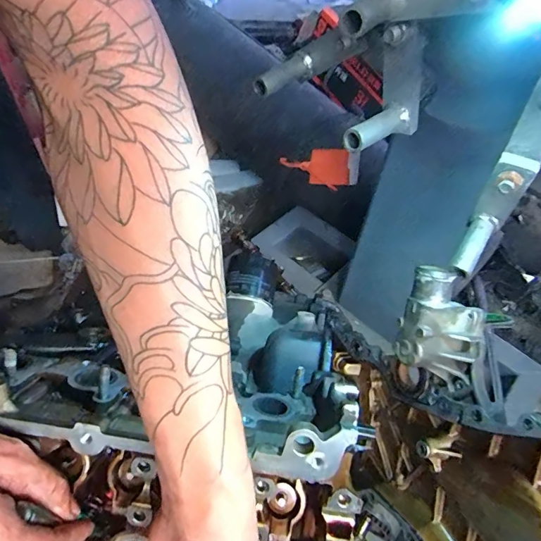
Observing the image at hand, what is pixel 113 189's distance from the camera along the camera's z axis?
0.593 ft

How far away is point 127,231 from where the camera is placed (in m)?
0.184

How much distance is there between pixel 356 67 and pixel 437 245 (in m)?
0.808

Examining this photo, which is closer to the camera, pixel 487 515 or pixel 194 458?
pixel 194 458

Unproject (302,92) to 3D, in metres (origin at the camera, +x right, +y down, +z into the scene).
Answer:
(0.079, -0.437, 1.011)

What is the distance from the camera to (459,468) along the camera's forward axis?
1.340 feet

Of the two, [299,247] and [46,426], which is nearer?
[46,426]

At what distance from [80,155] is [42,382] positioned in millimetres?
242

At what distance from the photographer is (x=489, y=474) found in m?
0.378

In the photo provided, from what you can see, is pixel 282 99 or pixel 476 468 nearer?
pixel 476 468

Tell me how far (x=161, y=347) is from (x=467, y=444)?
0.360 meters

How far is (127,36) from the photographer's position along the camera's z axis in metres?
0.167

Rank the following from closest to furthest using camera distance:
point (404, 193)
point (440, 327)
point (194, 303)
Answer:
point (194, 303) < point (440, 327) < point (404, 193)

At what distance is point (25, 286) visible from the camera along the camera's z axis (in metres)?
0.973

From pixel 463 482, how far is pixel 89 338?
1.317 feet

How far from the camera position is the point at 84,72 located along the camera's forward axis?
0.170 metres

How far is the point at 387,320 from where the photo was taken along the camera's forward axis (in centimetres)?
70.7

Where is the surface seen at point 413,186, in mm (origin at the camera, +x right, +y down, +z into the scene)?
(186, -110, 538)

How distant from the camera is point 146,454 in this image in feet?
0.846

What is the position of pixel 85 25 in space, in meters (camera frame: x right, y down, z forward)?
(-0.071, -0.094, 0.158)

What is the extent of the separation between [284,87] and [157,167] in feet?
3.027

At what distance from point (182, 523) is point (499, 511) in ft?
1.028

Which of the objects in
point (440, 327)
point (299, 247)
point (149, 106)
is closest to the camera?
point (149, 106)
